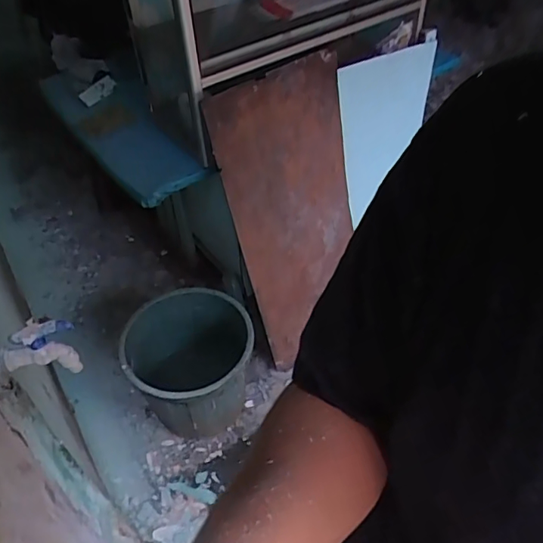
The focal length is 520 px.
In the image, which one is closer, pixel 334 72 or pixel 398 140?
pixel 334 72

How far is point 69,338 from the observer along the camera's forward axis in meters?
1.758

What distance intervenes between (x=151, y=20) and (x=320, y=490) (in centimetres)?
134.4

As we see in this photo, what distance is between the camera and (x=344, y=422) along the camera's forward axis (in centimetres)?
36.0

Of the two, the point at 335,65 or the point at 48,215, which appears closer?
the point at 335,65

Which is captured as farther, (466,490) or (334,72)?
(334,72)

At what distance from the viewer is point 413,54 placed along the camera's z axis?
151.7 cm

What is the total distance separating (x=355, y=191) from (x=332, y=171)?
0.117 meters

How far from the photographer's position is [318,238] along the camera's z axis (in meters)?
1.559

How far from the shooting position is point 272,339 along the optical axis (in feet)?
5.181

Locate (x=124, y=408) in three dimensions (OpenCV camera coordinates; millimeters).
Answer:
(-455, 422, 1610)

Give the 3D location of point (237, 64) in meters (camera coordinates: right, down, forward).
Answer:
(-0.076, -0.470, 1.183)

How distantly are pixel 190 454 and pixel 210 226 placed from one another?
74.1cm

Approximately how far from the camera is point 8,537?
16.95 inches

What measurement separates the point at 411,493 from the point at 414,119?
1481mm

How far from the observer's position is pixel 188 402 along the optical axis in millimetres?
1274

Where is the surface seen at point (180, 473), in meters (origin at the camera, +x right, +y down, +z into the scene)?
(-0.258, 0.570, 1.473)

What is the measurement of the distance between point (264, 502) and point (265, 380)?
1402mm

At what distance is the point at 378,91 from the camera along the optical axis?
1482 millimetres

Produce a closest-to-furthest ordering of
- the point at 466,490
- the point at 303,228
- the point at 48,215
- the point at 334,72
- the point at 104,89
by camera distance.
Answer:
the point at 466,490 < the point at 334,72 < the point at 303,228 < the point at 104,89 < the point at 48,215

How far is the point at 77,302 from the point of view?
1.928 m

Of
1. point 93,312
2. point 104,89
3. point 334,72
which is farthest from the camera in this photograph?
point 93,312

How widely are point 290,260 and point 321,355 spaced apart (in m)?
1.164
